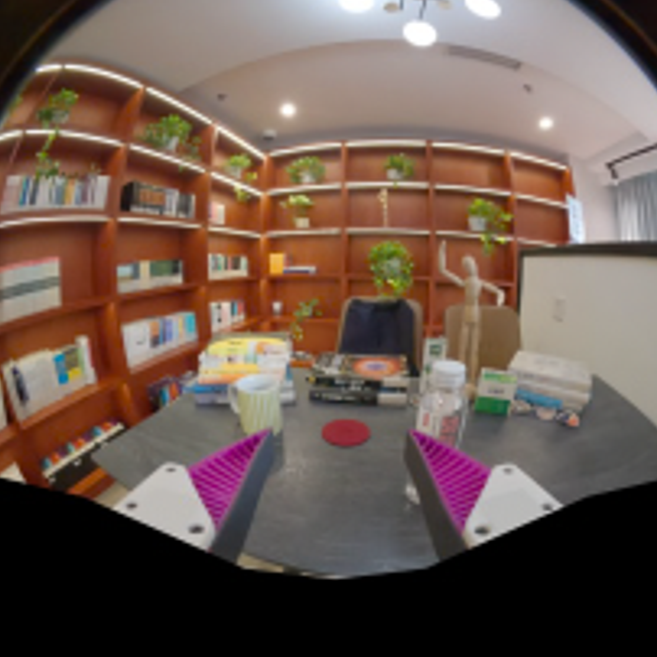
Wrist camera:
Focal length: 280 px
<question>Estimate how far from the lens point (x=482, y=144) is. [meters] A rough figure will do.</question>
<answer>1.93 m</answer>
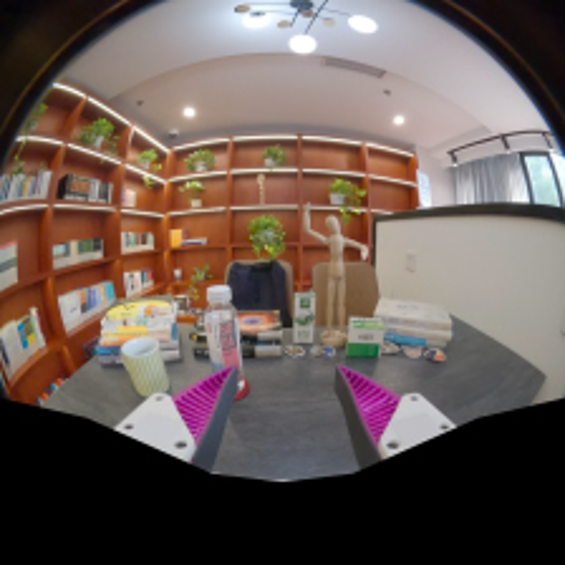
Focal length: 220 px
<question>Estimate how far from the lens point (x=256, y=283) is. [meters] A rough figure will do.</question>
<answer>1.15 m</answer>
